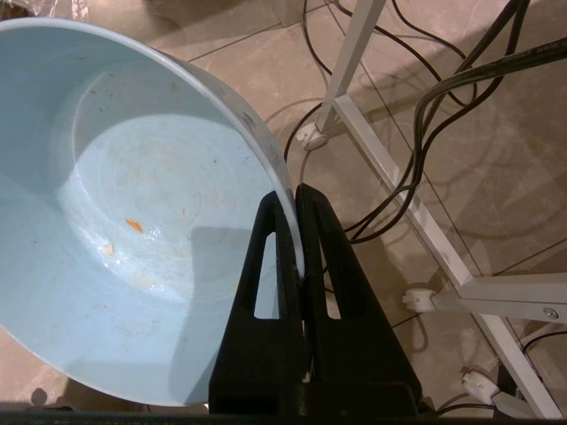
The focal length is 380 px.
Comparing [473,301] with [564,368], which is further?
[564,368]

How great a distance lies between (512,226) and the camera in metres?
0.704

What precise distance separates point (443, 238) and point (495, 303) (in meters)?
0.114

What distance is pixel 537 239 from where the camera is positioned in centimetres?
70.5

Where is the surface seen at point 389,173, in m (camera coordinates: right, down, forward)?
(0.149, -0.054, 0.547)

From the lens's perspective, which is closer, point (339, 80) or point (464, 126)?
point (339, 80)

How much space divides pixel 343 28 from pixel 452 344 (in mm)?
621

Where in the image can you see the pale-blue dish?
(78, 218)

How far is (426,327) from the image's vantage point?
26.00 inches

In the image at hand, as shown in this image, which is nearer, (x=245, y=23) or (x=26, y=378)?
(x=26, y=378)

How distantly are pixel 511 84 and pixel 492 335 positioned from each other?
50.0 cm

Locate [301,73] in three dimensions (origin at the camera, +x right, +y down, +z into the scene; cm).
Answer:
(3.4, -26.7, 73.8)

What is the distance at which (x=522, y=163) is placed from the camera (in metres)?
0.727

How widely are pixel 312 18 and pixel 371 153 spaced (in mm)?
376

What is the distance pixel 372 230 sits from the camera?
68.6cm

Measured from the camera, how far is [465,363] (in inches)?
25.92

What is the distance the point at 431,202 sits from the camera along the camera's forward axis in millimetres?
701

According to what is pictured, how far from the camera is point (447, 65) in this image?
75.5cm
